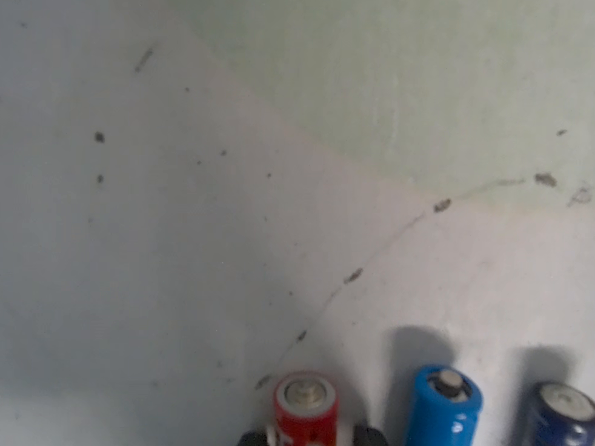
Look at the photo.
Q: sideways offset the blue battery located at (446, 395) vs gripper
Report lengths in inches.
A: Laterally, the blue battery located at (446, 395) lies away from the gripper tips by 1.1 in right.
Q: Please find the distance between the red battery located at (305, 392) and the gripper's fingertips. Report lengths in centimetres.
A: Distance from the claw tips to the red battery located at (305, 392) is estimated at 1.8 cm.
